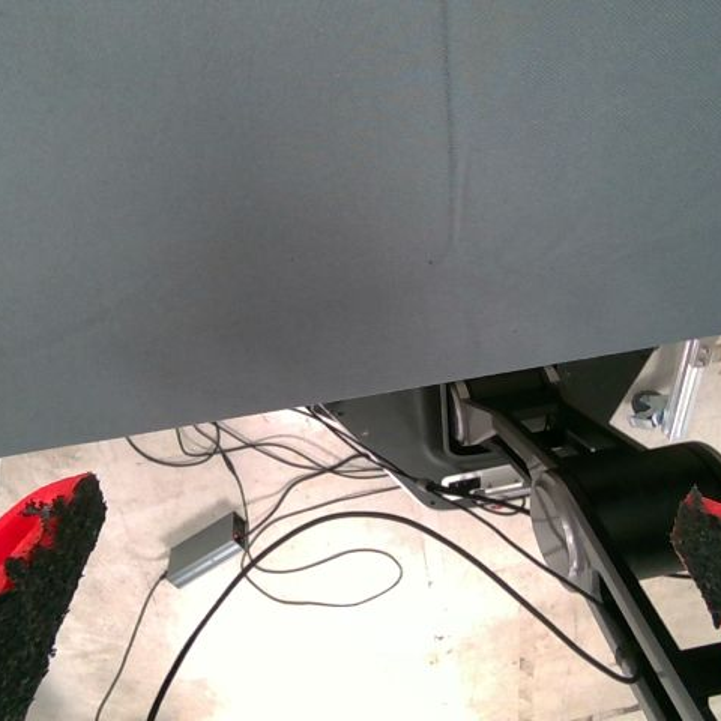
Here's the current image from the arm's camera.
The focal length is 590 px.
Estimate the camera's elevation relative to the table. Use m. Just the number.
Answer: 0.236
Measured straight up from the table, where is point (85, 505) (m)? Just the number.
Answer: 0.164
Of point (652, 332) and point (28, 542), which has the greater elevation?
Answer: point (28, 542)
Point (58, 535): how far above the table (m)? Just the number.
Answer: 0.172
